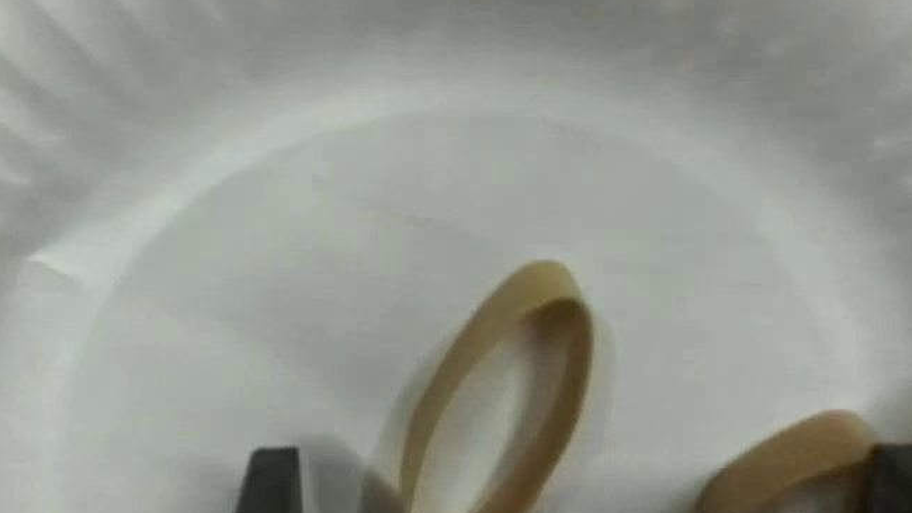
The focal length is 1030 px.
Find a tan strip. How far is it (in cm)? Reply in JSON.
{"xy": [536, 295], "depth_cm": 16.2}
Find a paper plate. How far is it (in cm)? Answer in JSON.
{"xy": [198, 113], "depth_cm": 15.0}
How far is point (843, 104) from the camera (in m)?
0.15
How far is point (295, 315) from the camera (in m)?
0.17
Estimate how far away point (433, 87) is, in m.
0.15
